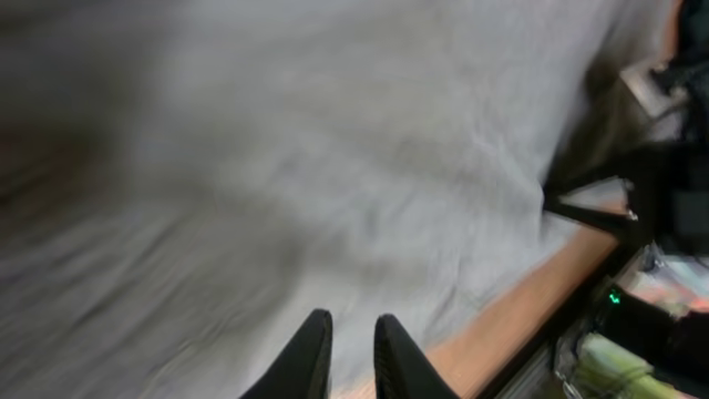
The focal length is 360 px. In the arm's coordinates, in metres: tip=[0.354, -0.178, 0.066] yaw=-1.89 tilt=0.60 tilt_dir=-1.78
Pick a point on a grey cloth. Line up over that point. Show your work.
Grey cloth: at (277, 155)
Going straight down, the gripper lands at: (251, 218)
Gap right in the image ≈ 0.014 m
Gap up in the image ≈ 0.026 m
Image right, in the arm's axes = (cos(yaw), sin(yaw)) = (cos(-1.89), sin(-1.89)) = (-0.314, -0.949)
Image up, in the arm's axes = (-sin(yaw), cos(yaw)) = (0.949, -0.314)
Move = gap right · image right + gap up · image up = 0.014 · (-0.314, -0.949) + 0.026 · (0.949, -0.314) = (0.020, -0.021) m
Goal = tip + move = (0.354, -0.178) + (0.020, -0.021) = (0.374, -0.199) m
Length of the move = √(0.020² + (-0.021)²) = 0.029 m
Lined up to begin with (within 0.02 m)? 0.029 ≥ 0.02, so no
